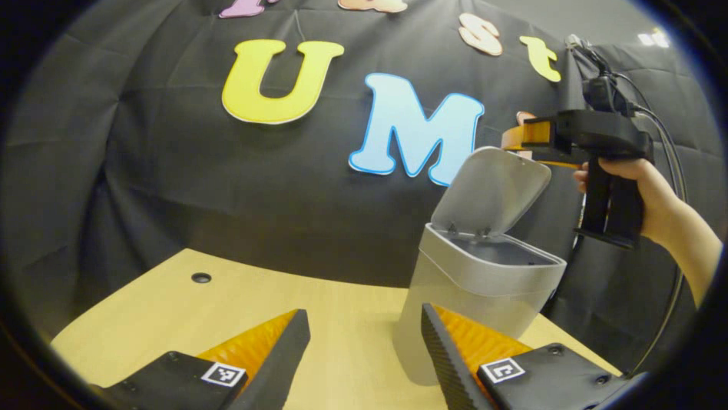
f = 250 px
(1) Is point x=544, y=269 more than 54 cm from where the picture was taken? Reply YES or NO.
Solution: NO
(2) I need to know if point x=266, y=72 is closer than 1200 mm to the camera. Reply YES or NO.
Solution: YES
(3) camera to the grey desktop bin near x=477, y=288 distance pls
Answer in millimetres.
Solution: Somewhere near 274 mm.
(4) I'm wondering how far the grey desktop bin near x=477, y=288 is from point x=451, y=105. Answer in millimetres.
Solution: About 655 mm apart.
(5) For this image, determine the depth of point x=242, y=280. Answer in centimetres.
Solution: 60.5 cm or so.
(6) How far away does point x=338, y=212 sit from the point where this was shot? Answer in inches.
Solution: Somewhere near 27.8 in.
